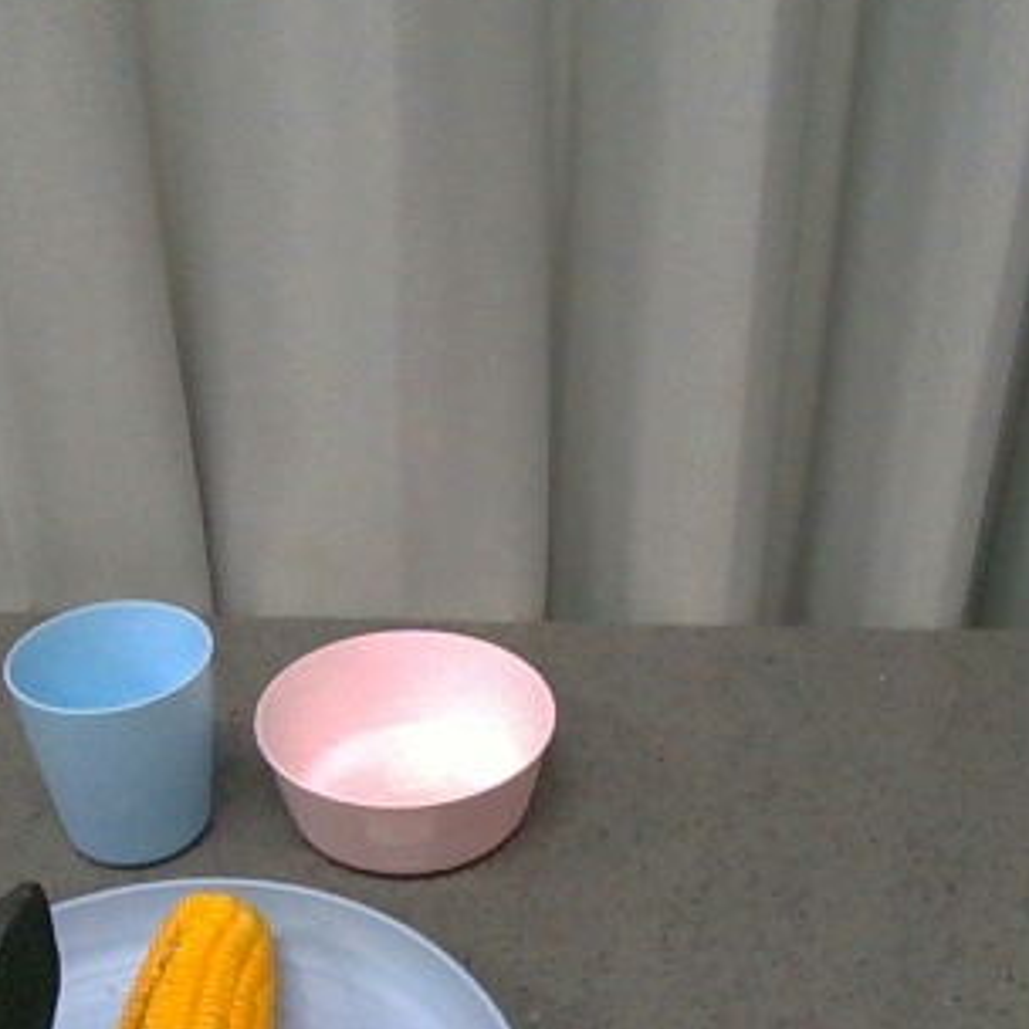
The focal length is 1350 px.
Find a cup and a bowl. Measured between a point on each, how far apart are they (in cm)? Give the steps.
Cup: pixel (116, 651), depth ≈ 54.0 cm
Bowl: pixel (401, 742), depth ≈ 58.6 cm
Offset across the image ≈ 11.9 cm
Depth offset = 58.6 − 54.0 = 4.6 cm
Distance = √(offset across the image² + depth offset²) = √(11.9² + 4.6²) = 12.8 cm
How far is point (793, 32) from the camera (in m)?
0.550
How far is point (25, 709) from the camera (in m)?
0.486
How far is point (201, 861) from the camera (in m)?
0.531
